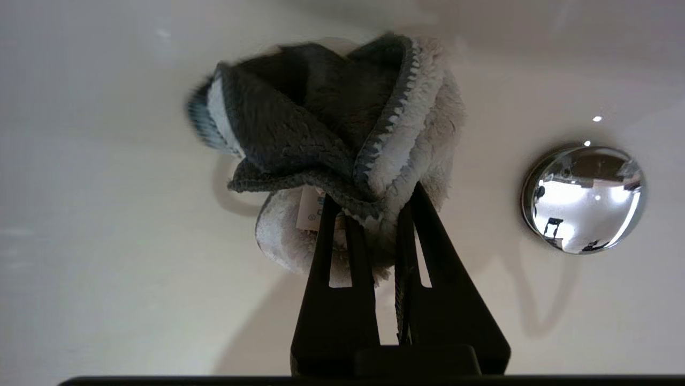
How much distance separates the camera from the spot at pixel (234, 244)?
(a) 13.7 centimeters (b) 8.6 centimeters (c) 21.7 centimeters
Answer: c
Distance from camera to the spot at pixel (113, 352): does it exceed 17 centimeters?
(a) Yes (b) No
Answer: a
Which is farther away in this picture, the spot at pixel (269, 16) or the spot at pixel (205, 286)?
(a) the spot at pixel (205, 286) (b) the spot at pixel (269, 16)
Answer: a
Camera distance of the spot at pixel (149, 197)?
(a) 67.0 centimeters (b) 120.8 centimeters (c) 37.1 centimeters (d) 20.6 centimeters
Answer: d
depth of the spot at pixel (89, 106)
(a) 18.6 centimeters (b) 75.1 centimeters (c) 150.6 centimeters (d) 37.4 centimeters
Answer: a
